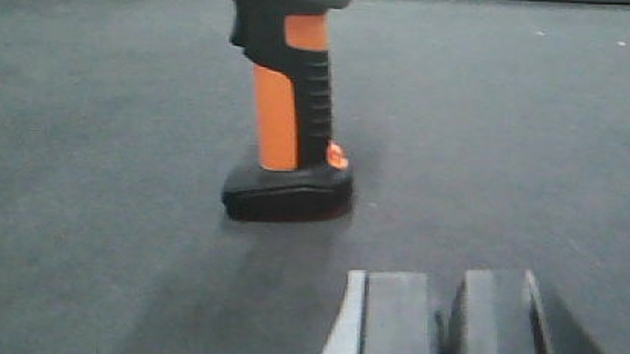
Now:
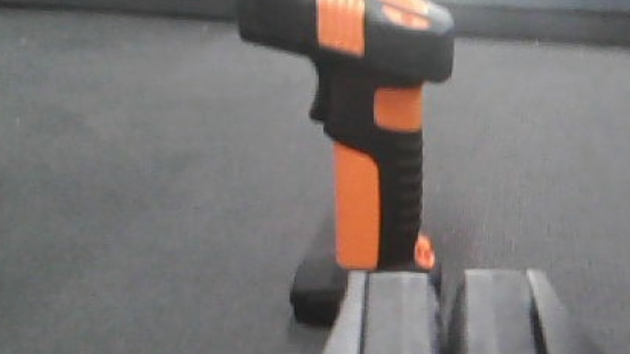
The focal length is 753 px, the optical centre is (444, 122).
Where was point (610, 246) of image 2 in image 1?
[501, 156]
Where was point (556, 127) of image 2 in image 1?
[463, 68]
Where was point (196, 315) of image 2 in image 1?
[139, 216]
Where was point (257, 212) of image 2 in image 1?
[190, 141]
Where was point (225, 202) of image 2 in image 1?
[160, 133]
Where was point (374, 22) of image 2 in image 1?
out of view
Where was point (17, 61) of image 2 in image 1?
out of view
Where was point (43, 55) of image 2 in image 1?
out of view
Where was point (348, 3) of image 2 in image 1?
out of view
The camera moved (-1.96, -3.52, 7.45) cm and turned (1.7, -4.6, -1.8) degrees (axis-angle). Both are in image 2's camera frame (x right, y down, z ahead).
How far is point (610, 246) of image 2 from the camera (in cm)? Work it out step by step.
Match in image 1: (501, 156)
Lens distortion: small
Corrected for the turn = (501, 156) rotated by (-1.7, 4.6, 1.8) degrees = (561, 182)
Parallax in y = 182 - 246 = -64 px
Pixels from centre = 182 - 122 = 60 px
Depth = (focal length * move down - pixels from centre * move ahead) / parallax = (753 * (-3.52) - 60 * 7.45) / (-64) = (-2650.56 - 447) / (-64) = -3097.56 / (-64) = 48.4 cm
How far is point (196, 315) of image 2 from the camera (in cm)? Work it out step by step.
Match in image 1: (139, 216)
Lens distortion: small
Corrected for the turn = (139, 216) rotated by (-1.7, 4.6, 1.8) degrees = (203, 227)
Parallax in y = 227 - 315 = -88 px
Pixels from centre = 227 - 122 = 105 px
Depth = (focal length * move down - pixels from centre * move ahead) / parallax = (753 * (-3.52) - 105 * 7.45) / (-88) = (-2650.56 - 782.25) / (-88) = -3432.81 / (-88) = 39.0 cm
